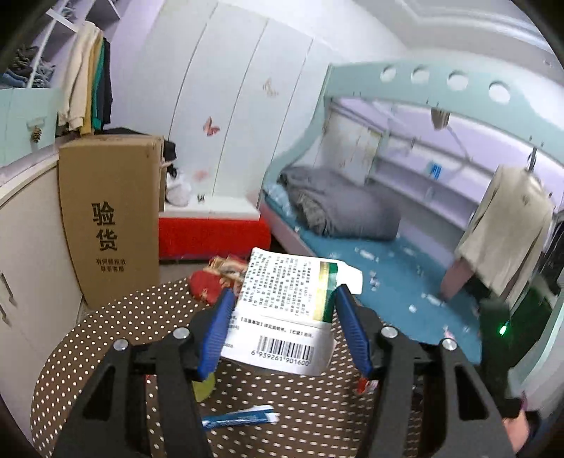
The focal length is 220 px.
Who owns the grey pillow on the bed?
I can't tell who owns the pillow from a photo.
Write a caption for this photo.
A black gripper holds a white printed package with a barcode above a dotted tablecloth in a bedroom.
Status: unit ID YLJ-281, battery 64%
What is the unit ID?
YLJ-281
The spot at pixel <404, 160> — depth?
Approximately 1826 mm
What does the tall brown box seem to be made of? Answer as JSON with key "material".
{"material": "cardboard"}
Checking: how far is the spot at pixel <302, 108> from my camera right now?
Approximately 1511 mm
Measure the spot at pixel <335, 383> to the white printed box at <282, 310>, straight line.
Approximately 190 mm
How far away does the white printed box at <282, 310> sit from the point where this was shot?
Approximately 112 mm
